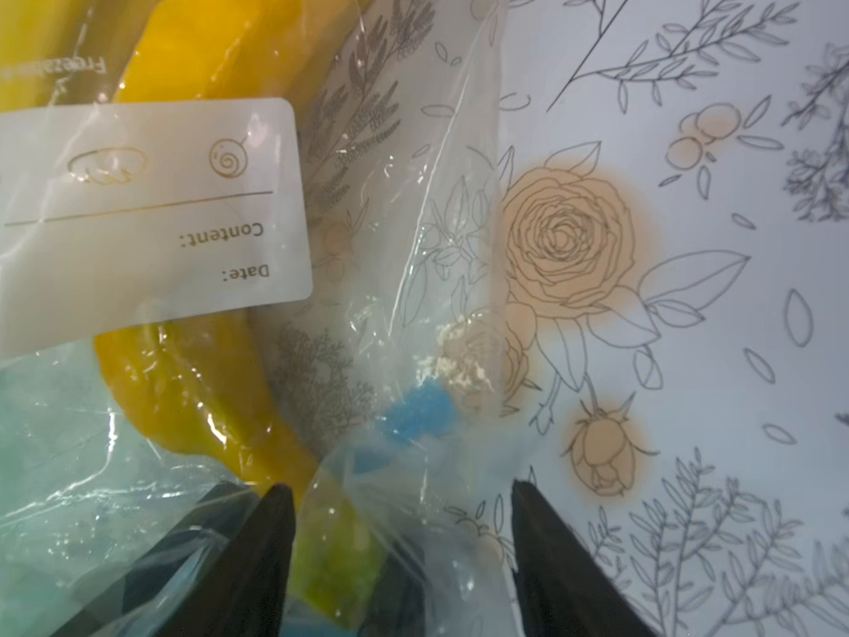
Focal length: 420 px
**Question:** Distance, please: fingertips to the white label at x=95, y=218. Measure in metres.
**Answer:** around 0.089 metres

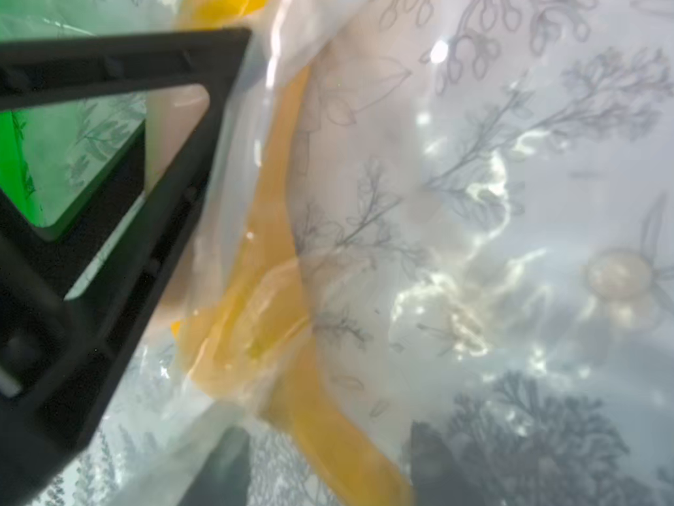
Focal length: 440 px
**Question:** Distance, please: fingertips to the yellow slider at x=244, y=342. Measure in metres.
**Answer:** around 0.036 metres

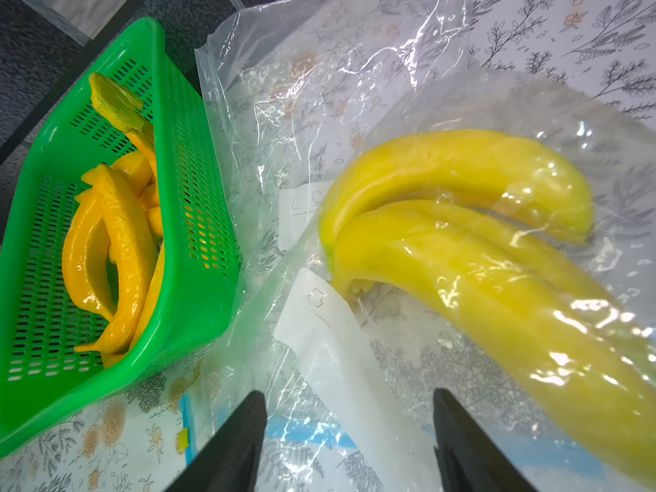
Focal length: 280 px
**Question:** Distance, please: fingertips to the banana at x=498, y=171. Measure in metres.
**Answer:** around 0.123 metres

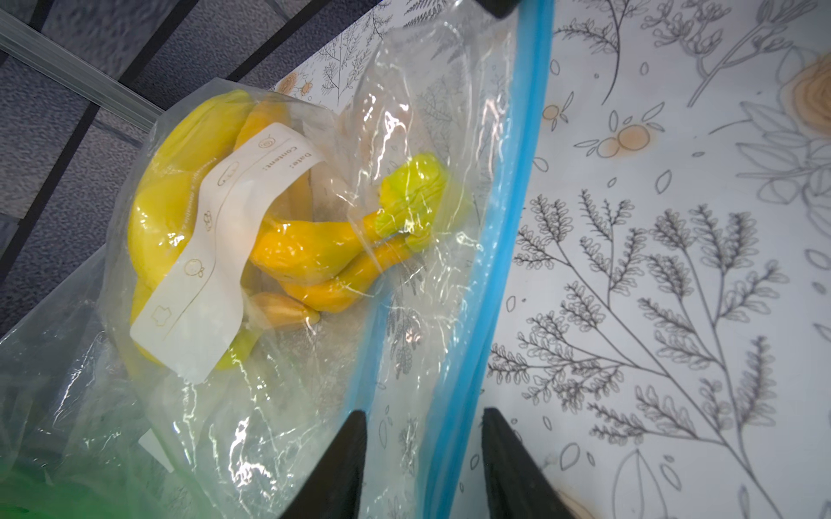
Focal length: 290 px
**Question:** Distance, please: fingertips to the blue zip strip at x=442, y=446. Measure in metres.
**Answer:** around 0.044 metres

